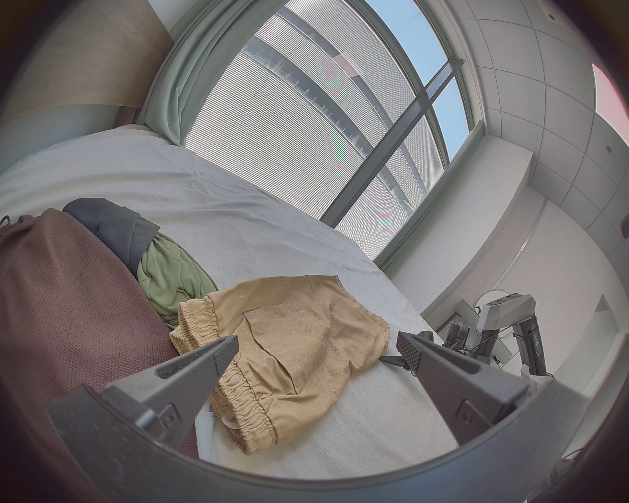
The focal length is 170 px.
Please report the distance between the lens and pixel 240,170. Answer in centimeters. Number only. 100.8
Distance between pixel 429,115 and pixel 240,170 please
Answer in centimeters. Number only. 197.9
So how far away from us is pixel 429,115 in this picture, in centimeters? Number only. 129.1
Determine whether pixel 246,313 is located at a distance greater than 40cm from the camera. no
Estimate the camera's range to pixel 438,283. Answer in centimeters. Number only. 170.9
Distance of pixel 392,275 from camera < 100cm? no
